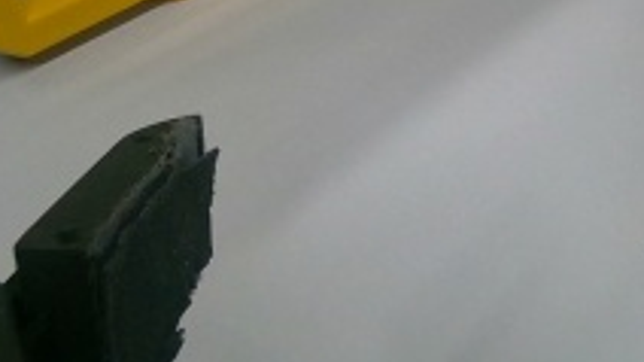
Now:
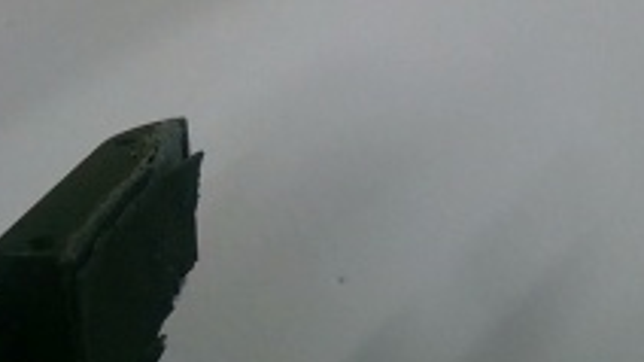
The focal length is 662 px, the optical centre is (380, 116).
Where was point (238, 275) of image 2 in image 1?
out of view
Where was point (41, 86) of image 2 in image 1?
hidden
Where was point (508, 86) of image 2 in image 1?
[537, 315]
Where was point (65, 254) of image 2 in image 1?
on the gripper
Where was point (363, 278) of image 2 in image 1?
out of view
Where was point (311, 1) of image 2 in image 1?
[340, 228]
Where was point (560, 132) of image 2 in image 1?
out of view
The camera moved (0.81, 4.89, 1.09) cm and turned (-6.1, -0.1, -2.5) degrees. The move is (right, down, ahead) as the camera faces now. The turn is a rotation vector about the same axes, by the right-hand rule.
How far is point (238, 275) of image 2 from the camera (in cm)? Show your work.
Same point in image 1: out of view, so can't triangulate
Estimated depth ≈ 15.5 cm
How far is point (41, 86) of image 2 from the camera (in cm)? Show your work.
Same point in image 1: hidden, so can't triangulate
Estimated depth ≈ 18.4 cm
